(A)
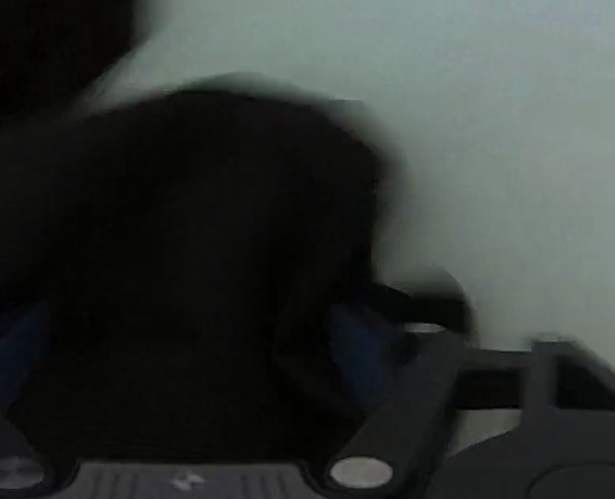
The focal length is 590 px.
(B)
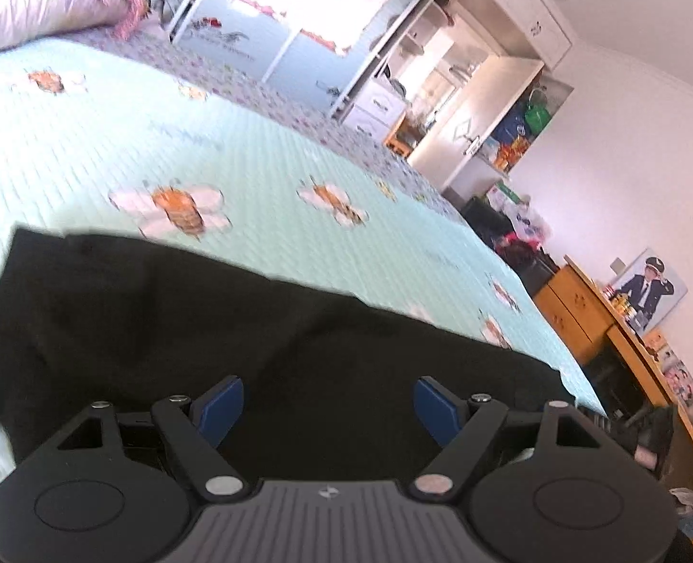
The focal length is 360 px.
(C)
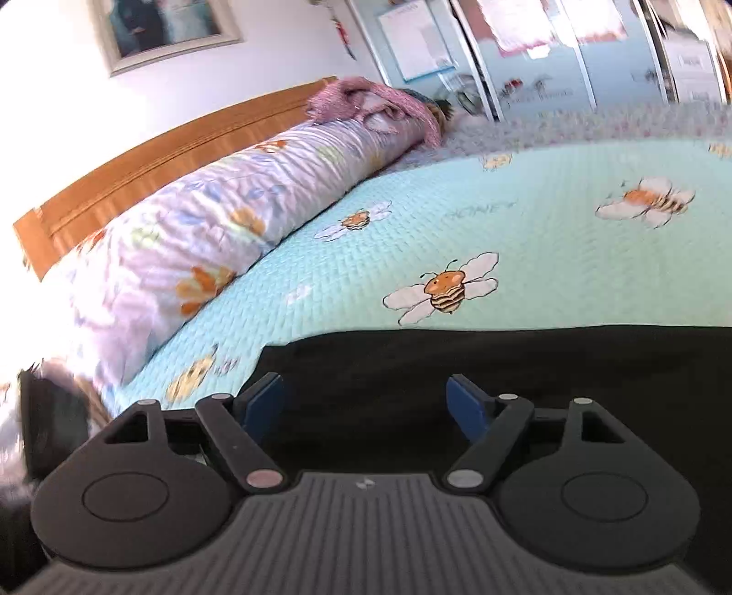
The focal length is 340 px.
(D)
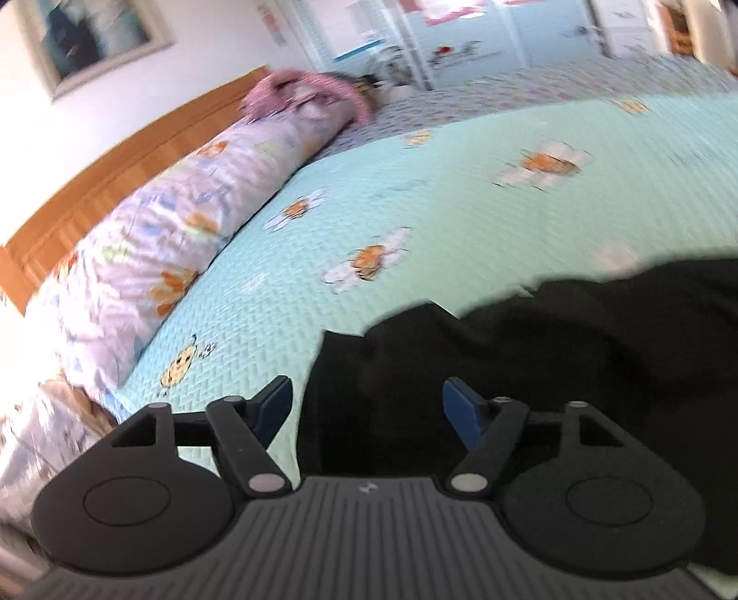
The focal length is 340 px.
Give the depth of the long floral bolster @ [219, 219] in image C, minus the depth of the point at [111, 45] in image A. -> 0.45 m
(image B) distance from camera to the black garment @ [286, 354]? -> 0.25 m
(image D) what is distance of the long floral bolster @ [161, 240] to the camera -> 0.69 m
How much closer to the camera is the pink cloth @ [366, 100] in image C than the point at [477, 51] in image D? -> 0.69 m
